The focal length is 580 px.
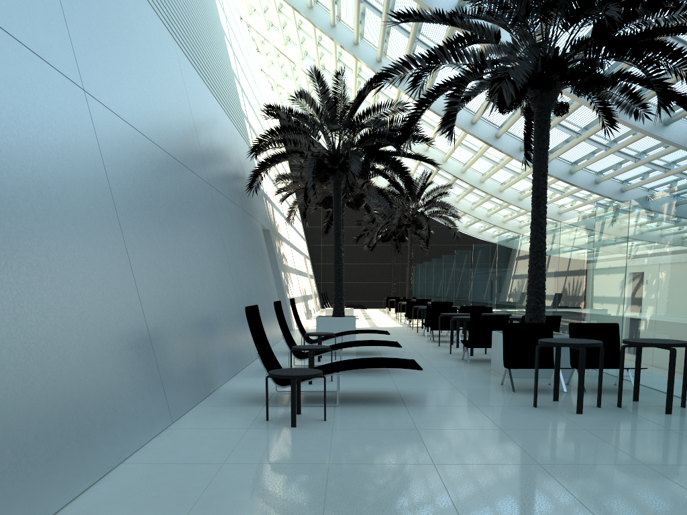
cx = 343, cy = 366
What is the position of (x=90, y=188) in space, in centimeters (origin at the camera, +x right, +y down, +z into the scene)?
(-223, -156, 514)

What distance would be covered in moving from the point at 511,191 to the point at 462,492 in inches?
981

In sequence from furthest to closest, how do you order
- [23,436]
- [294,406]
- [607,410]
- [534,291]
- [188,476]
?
1. [534,291]
2. [607,410]
3. [294,406]
4. [188,476]
5. [23,436]

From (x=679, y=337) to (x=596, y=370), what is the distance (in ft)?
5.63

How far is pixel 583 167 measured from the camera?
19.2 m

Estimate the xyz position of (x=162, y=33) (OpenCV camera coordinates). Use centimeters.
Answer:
(-290, -533, 935)

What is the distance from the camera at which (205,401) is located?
23.3 feet

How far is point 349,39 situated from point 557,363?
17.0m

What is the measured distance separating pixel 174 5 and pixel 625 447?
36.2ft

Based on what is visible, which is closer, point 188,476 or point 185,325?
point 188,476

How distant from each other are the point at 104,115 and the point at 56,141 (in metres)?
1.44

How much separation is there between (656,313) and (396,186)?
9318 millimetres

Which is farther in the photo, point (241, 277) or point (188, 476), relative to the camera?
point (241, 277)

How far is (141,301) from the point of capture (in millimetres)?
5807

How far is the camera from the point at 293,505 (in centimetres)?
369

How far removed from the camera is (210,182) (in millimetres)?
10613

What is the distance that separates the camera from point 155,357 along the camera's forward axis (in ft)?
19.2

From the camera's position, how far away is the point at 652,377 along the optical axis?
7.99 meters

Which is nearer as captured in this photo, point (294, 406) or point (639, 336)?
point (294, 406)

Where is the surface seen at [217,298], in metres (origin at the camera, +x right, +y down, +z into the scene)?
(-1.97, -1.05, 9.11)

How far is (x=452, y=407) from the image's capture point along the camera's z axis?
265 inches

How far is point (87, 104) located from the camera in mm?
5511

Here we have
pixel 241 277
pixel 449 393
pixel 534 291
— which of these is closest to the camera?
pixel 449 393
